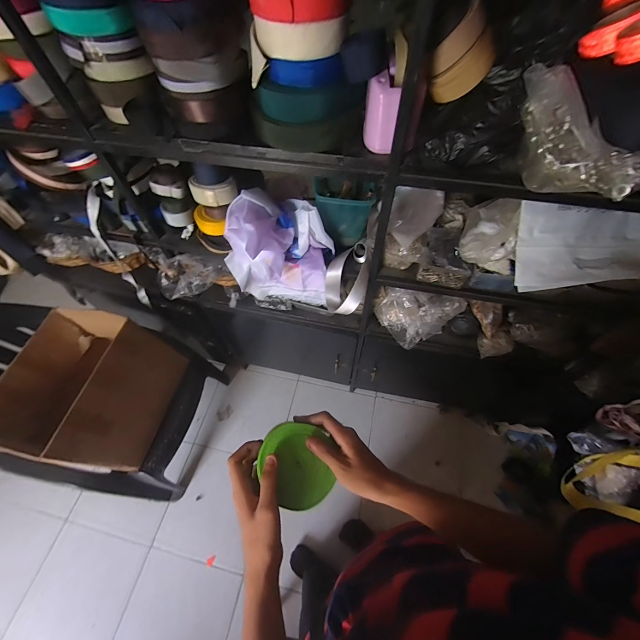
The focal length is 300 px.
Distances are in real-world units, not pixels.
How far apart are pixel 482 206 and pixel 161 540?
1.602 metres

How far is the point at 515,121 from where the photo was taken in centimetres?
42.2

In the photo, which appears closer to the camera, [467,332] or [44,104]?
[44,104]

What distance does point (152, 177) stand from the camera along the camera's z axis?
676mm

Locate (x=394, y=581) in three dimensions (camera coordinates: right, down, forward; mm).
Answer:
(85, 300, 343)

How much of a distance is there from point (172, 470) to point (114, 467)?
1.165 feet

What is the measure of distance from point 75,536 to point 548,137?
6.361 ft

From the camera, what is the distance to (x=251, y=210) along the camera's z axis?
2.117 ft

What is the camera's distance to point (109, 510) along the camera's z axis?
1298 mm

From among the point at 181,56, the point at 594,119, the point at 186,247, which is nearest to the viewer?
the point at 594,119

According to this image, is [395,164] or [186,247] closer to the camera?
[395,164]

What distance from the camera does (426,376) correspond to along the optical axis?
1.419m

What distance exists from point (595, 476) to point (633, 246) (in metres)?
0.750

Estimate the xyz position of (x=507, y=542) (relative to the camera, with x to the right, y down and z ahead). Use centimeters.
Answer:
(21.0, 24.9, 33.4)

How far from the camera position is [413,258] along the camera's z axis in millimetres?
650

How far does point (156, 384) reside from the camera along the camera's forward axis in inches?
41.65

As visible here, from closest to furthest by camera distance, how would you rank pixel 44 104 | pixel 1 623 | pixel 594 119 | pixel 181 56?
pixel 594 119 → pixel 181 56 → pixel 44 104 → pixel 1 623

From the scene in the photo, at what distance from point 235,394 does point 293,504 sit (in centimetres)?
121.8

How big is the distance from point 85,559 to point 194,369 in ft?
2.864

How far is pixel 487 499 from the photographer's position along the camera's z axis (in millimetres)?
1271

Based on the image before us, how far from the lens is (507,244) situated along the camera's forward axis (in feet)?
1.864

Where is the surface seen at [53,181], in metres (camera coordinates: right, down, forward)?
(-0.595, -0.308, 0.666)

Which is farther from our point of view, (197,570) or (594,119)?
(197,570)
